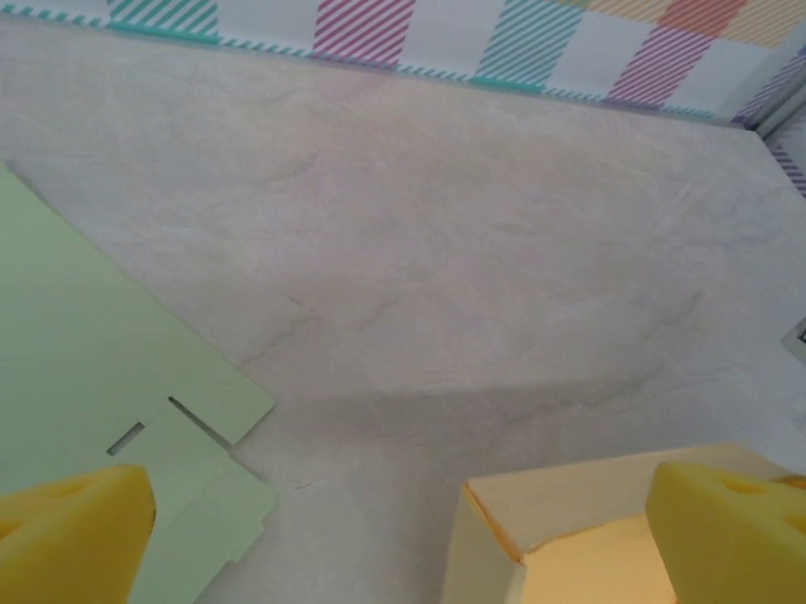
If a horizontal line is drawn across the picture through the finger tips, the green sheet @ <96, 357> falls above it.
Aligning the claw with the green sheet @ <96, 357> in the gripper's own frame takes 6.5 inches to the left and 2.9 inches down.
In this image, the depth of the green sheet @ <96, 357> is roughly 10.6 inches.
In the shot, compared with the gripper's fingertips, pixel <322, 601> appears lower.
